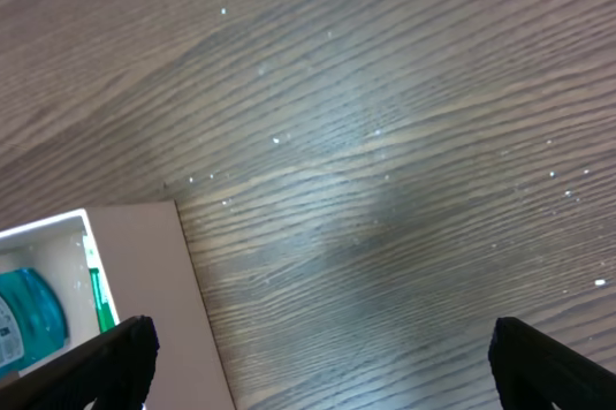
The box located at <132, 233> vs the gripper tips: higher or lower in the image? higher
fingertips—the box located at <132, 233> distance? 18.6 centimeters
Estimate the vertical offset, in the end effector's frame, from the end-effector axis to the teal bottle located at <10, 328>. down 12.7 centimeters
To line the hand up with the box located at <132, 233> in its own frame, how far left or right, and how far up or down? left 11.9 centimeters; down 4.6 centimeters
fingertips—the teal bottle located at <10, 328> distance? 29.2 centimeters
